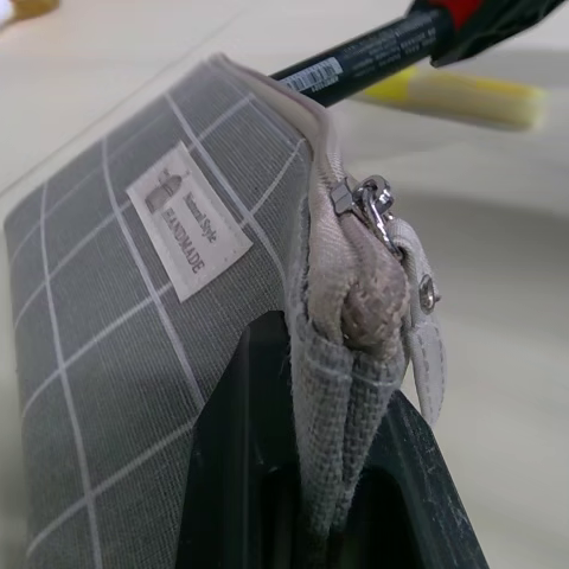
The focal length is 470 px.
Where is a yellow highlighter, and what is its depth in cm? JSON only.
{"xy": [505, 103], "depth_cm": 27.1}
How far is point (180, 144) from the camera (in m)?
0.164
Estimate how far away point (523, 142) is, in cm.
26.2
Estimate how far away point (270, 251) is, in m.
0.111
